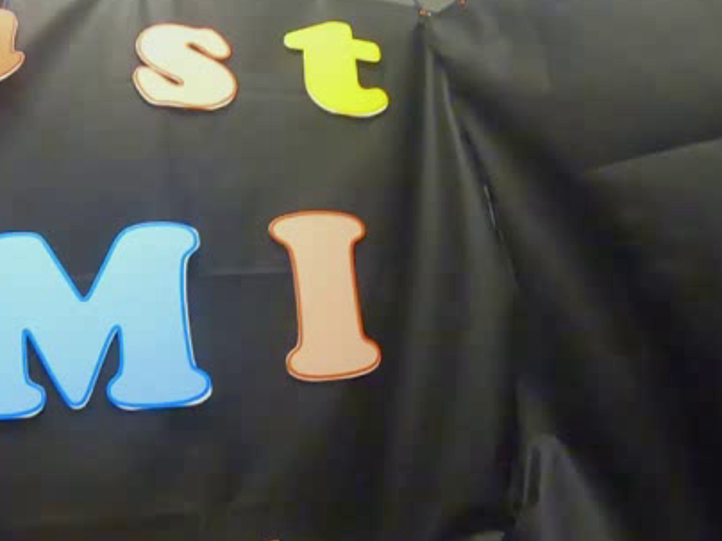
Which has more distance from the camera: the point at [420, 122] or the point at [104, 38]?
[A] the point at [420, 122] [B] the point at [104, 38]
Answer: A
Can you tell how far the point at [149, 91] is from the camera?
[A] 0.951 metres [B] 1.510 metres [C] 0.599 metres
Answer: A
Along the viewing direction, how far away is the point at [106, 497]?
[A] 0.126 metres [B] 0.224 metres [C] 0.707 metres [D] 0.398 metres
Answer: C
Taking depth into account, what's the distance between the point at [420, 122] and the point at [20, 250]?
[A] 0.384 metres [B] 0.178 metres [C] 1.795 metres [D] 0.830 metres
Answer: D
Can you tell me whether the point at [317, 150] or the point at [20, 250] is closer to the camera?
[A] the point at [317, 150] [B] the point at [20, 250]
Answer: B
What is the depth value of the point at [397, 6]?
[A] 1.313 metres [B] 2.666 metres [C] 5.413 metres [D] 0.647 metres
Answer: A
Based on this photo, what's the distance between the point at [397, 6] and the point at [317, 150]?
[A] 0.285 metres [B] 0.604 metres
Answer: B
